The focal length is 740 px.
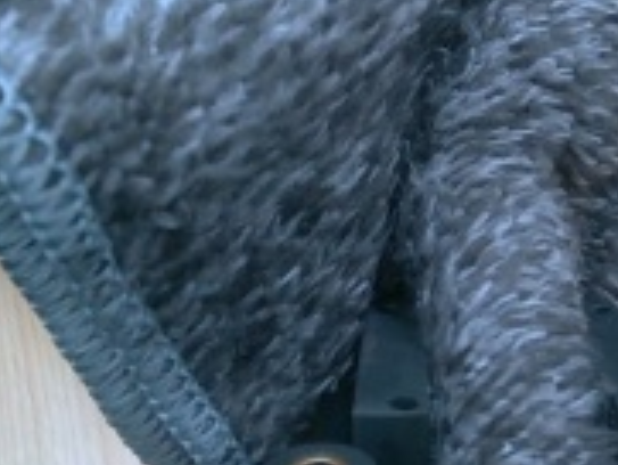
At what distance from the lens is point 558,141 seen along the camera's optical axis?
0.302ft

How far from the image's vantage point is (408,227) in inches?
3.65

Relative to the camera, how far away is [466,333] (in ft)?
0.27

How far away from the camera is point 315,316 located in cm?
9.2

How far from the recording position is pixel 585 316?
0.09 meters

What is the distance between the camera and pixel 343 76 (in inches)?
3.80

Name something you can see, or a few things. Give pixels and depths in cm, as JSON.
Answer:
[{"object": "cloth", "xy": [387, 196], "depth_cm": 9.2}]

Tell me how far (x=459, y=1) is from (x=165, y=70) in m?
0.04

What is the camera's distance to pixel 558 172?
0.306ft

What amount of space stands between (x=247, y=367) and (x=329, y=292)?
0.044 feet

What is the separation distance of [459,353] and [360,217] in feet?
0.07

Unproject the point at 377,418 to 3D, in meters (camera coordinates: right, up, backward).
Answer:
(0.007, -0.019, -0.074)

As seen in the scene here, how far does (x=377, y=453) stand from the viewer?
7.4 cm

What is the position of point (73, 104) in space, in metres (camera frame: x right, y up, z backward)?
(-0.023, 0.012, -0.079)
